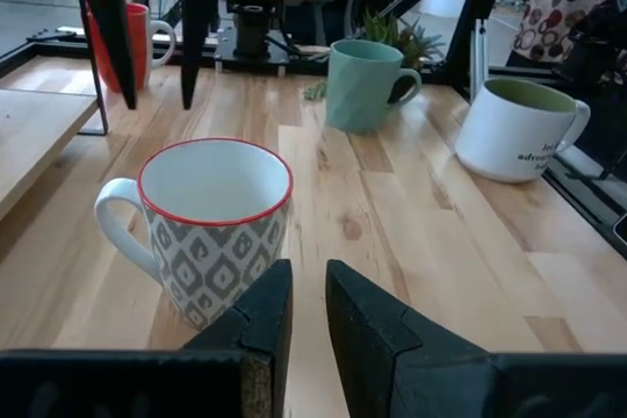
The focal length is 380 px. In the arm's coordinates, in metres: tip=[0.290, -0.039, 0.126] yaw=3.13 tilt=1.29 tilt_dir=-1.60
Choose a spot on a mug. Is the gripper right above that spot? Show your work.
Mug: pixel (214, 226)
Where the gripper would land: below the image
Gap right in the image ≈ -0.038 m
Gap up in the image ≈ 0.060 m
Image right, in the arm's axes = (cos(yaw), sin(yaw)) = (cos(3.13), sin(3.13)) = (-1.000, 0.012)
Image up, in the arm's axes = (-sin(yaw), cos(yaw)) = (-0.012, -1.000)
Move = gap right × image right + gap up × image up = -0.038 × (-1.000, 0.012) + 0.060 × (-0.012, -1.000) = (0.037, -0.060) m
New position = tip + move = (0.290, -0.039) + (0.037, -0.060) = (0.327, -0.099) m
Length of the move = √(0.037² + (-0.060)²) = 0.070 m
Lined up (within 0.02 m)? 0.070 ≥ 0.02, so no
